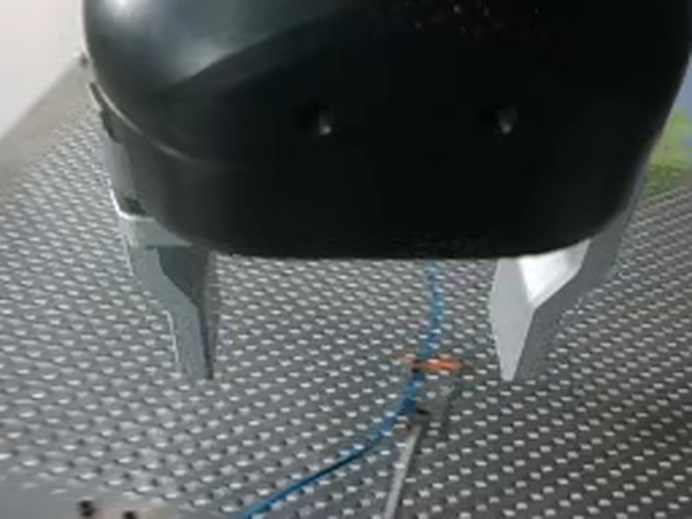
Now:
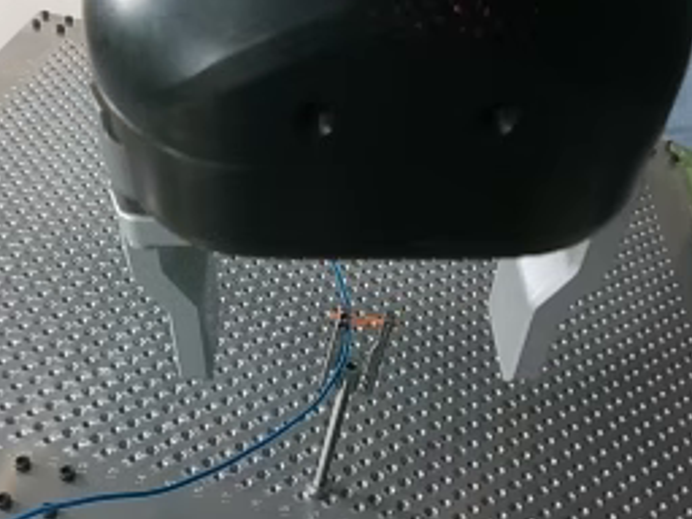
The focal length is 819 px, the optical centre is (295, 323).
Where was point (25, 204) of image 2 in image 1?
[79, 241]
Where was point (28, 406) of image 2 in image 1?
[87, 449]
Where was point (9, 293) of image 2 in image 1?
[65, 332]
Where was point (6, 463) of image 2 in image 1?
[68, 508]
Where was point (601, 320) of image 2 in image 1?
[670, 358]
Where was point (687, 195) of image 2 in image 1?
out of view
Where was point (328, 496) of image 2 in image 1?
out of view
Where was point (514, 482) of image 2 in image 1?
out of view
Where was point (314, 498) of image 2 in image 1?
out of view
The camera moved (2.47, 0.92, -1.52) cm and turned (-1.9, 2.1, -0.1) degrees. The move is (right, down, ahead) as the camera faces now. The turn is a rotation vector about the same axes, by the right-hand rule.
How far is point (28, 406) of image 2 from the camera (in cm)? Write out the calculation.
Same point in image 1: (87, 449)
Lens distortion: small
Without the rotation = (87, 449) rotated by (1.9, -2.1, 0.1) degrees = (56, 422)
Shift in x = 56 - 28 = 28 px
Pixels from centre = 56 - 295 = -239 px
Depth = (focal length * move right - pixels from centre * move ahead) / shift = (819 * 2.47 - (-239) * (-1.52)) / 28 = (2022.93 - 363.28) / 28 = 1659.65 / 28 = 59.3 cm
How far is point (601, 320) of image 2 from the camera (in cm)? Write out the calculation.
Same point in image 1: (670, 358)
Lens distortion: small
Without the rotation = (670, 358) rotated by (1.9, -2.1, 0.1) degrees = (634, 331)
Shift in x = 634 - 601 = 33 px
Pixels from centre = 634 - 295 = 339 px
Depth = (focal length * move right - pixels from centre * move ahead) / shift = (819 * 2.47 - 339 * (-1.52)) / 33 = (2022.93 - (-515.28)) / 33 = 2538.21 / 33 = 76.9 cm
